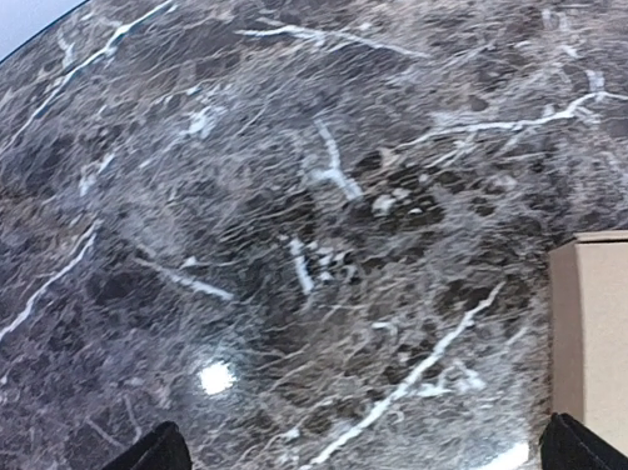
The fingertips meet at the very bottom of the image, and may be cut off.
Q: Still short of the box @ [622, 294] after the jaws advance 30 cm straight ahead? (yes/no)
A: no
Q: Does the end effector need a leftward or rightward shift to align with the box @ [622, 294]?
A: right
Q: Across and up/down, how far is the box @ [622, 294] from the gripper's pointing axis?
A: 15.7 cm to the right / 4.3 cm down
